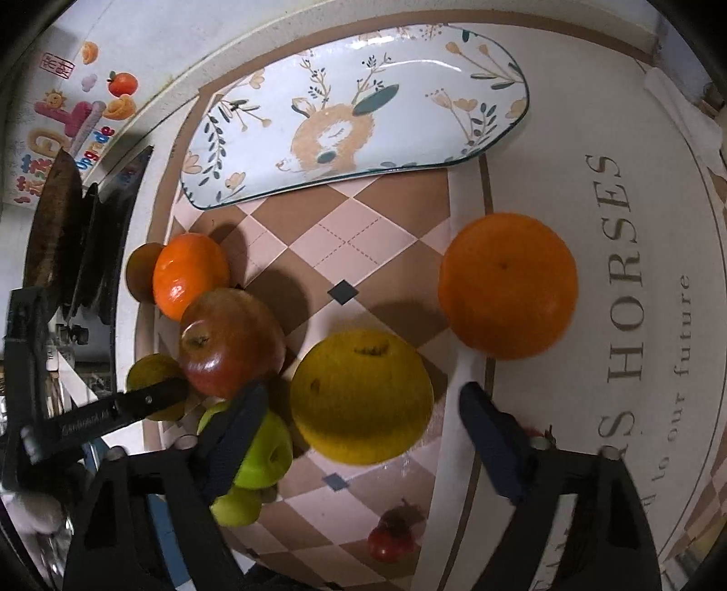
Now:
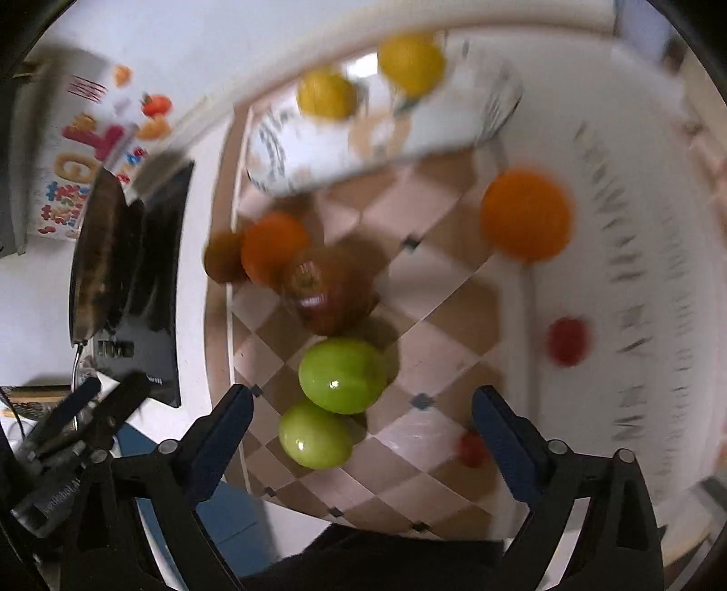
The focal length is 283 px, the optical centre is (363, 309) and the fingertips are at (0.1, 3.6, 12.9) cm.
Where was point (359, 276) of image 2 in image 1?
[263, 336]
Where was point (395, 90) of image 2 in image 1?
[363, 85]
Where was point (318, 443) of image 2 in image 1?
[224, 508]
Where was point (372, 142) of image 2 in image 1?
[320, 150]
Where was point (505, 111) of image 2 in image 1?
[502, 125]
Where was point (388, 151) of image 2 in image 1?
[337, 163]
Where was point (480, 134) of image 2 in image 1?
[460, 152]
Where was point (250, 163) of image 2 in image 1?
[187, 161]
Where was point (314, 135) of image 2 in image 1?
[257, 135]
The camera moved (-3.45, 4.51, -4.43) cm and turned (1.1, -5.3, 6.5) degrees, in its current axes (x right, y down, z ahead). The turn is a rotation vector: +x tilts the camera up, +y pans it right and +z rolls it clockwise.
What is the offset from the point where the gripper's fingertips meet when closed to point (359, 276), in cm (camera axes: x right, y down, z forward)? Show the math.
In image 1: (263, 336)
Lens distortion: small
Corrected for the turn = (263, 336) rotated by (-1.1, 5.3, -6.5) degrees = (295, 350)
Shift in y = 350 − 276 = 74 px
Pixels from centre = 350 − 309 = 41 px
Depth = (focal length × move down − pixels from centre × move ahead) / shift = (283 × 4.51 − 41 × (-4.43)) / 74 = (1276.33 − (-181.63)) / 74 = 1457.96 / 74 = 19.7 cm
Right of the camera = (x − centre x) × depth / focal length = (359 − 363) × 19.7 / 283 = -0.3 cm
Down from the camera = (y − centre y) × depth / focal length = (276 − 309) × 19.7 / 283 = -2.3 cm
From the fingertips = (right, down, depth) − fingertips = (-0.3, -2.3, 19.7) − (0.1, 3.6, 12.9) = (-0.4, -5.9, 6.8) cm
Between the fingers? no
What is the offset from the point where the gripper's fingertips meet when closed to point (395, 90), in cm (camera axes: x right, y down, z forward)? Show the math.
In image 1: (363, 85)
Lens distortion: too large to triangulate
Depth by eye ≈ 21.2 cm
Right of the camera ≈ 3.1 cm
Down from the camera ≈ -21.3 cm
From the fingertips = (right, down, depth) − fingertips = (3.1, -21.3, 21.2) − (0.1, 3.6, 12.9) = (3.0, -24.9, 8.3) cm
Between the fingers? no
